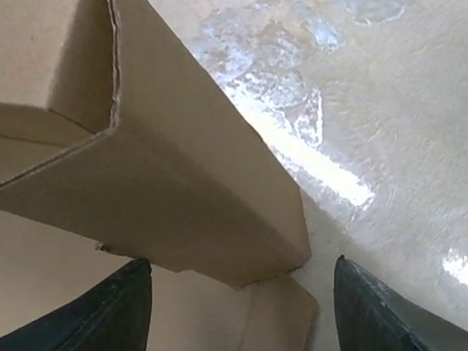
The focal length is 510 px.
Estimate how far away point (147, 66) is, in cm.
9.4
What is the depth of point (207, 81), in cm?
12.3
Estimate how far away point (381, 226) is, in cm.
18.8
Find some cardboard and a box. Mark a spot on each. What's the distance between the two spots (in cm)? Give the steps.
Cardboard: pixel (55, 53), depth ≈ 8.6 cm
Box: pixel (34, 82), depth ≈ 8.6 cm
Gap across the image ≈ 0.6 cm
Depth gap = 8.6 − 8.6 = 0.0 cm
Straight-line distance = √(gap across the image² + depth gap²) = √(0.6² + 0.0²) = 0.6 cm
